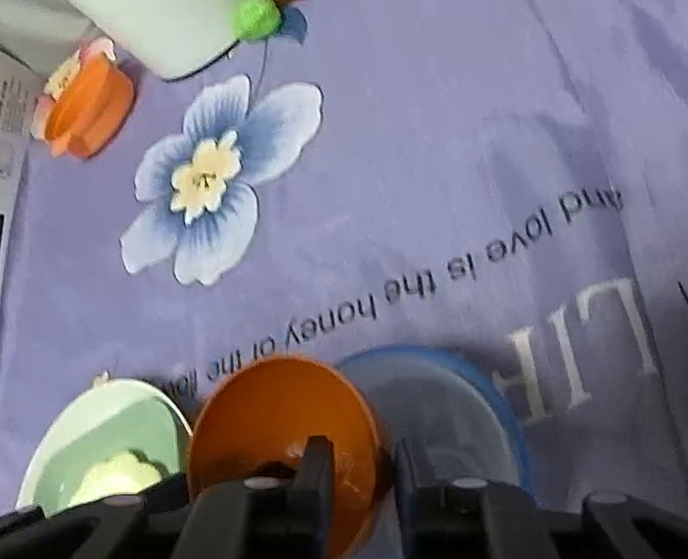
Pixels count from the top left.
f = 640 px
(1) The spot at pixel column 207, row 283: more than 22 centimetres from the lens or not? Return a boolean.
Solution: true
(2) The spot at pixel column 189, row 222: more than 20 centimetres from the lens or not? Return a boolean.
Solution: true
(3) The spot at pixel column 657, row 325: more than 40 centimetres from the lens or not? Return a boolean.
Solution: false
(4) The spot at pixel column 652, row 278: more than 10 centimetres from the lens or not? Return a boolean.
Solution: true
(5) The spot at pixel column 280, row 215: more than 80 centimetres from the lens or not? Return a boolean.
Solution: false
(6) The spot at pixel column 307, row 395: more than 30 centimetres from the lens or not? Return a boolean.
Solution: false
